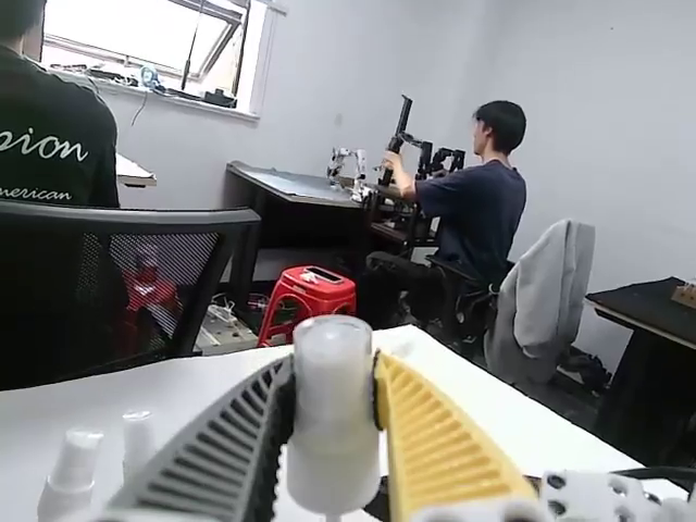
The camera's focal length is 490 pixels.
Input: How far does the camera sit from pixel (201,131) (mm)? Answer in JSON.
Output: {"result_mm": 2220}
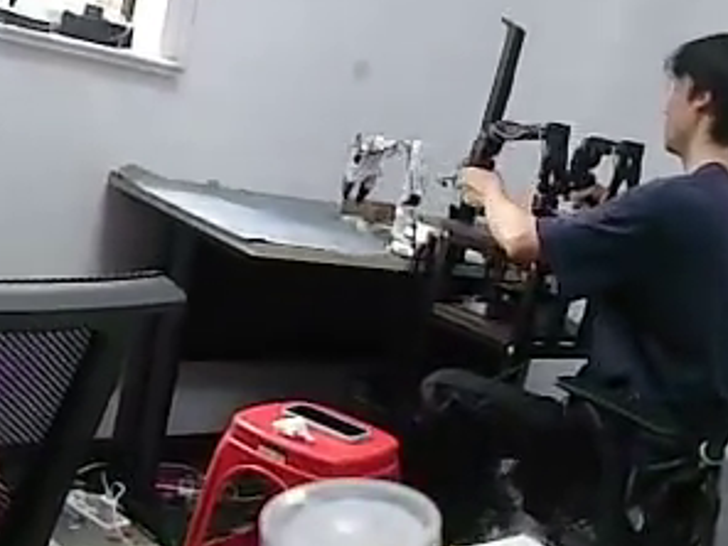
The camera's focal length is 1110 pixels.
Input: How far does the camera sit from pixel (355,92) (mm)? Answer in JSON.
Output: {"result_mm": 2780}
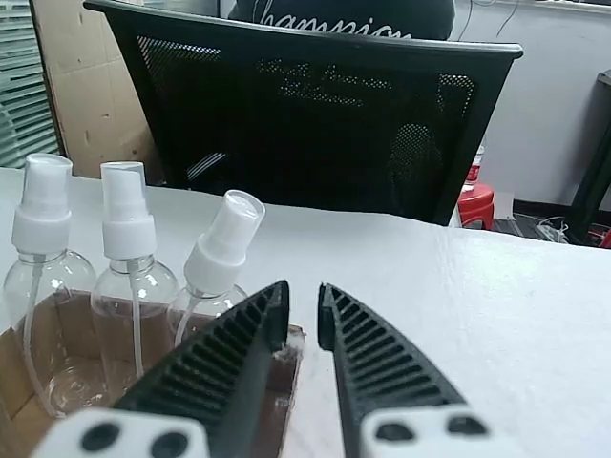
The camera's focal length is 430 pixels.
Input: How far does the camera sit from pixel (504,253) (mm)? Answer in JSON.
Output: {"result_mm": 441}
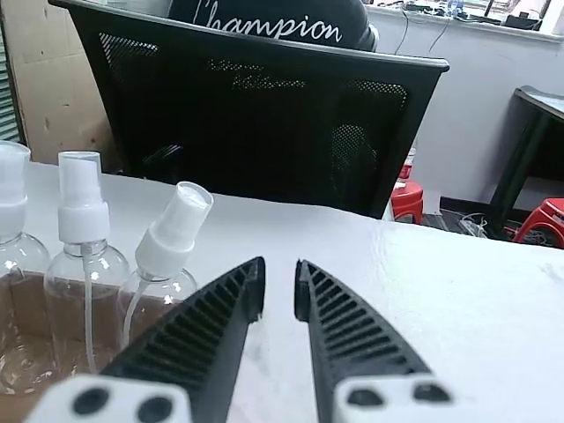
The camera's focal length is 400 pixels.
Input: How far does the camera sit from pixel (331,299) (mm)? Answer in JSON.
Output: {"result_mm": 114}
